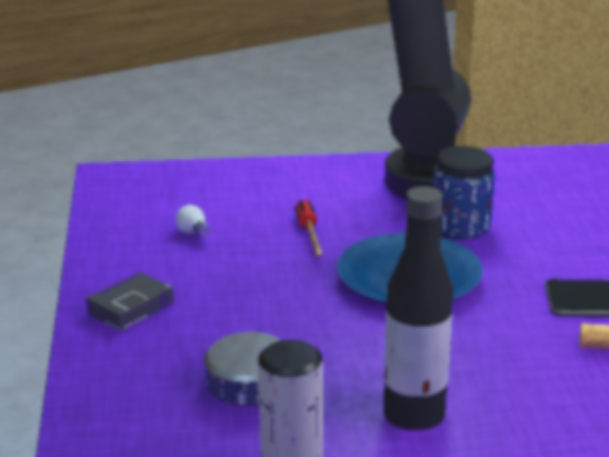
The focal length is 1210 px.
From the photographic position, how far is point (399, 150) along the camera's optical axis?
160.3cm

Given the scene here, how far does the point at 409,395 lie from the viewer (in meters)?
1.101

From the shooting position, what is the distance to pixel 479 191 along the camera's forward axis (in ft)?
4.662

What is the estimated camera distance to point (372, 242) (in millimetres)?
1418

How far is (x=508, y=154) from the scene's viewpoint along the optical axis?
167.9cm

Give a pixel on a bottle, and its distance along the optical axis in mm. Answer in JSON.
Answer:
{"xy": [419, 321], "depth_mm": 1063}

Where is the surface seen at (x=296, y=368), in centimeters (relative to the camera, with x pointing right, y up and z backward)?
(-0.6, -11.3, -97.6)

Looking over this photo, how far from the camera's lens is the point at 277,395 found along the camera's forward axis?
98.5 cm

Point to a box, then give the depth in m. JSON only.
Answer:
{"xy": [129, 300], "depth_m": 1.292}

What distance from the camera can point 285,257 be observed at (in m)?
1.417

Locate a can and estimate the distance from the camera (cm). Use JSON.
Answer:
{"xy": [236, 368], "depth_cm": 115.3}

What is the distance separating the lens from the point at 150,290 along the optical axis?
131.0 centimetres
